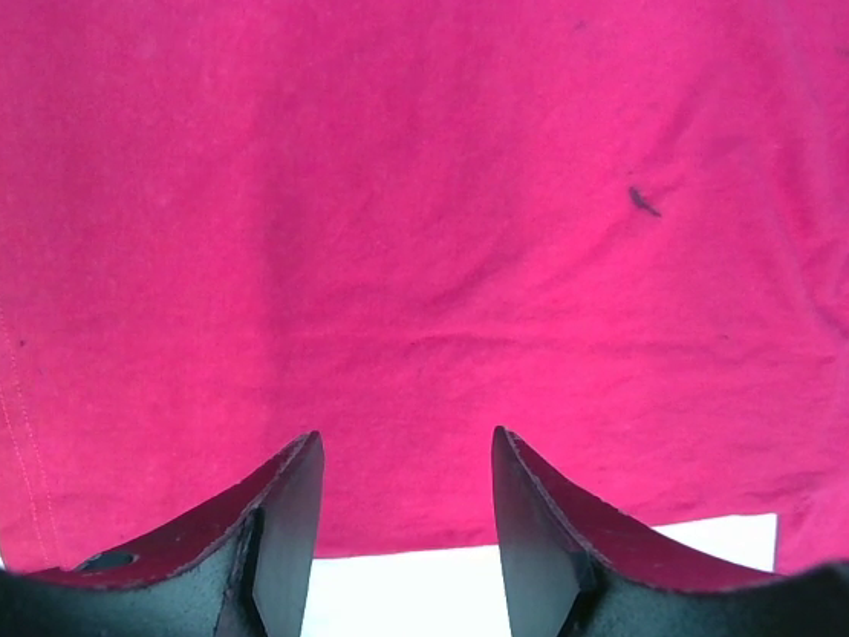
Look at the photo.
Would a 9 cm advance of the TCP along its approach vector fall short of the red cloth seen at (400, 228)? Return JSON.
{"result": true}
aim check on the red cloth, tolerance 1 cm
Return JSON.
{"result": false}
